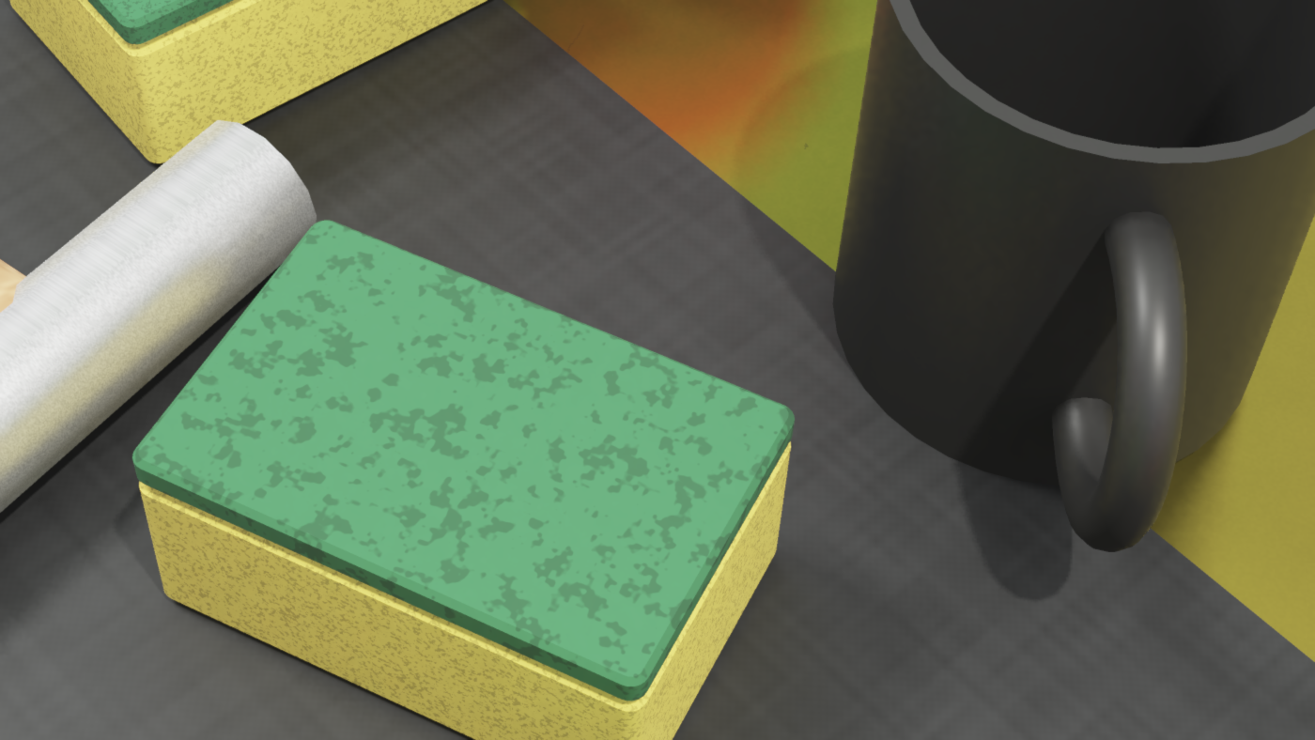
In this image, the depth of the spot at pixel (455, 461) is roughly 0.348m.
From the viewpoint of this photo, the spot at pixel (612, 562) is 0.338m away.
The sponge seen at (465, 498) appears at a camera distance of 0.344m.
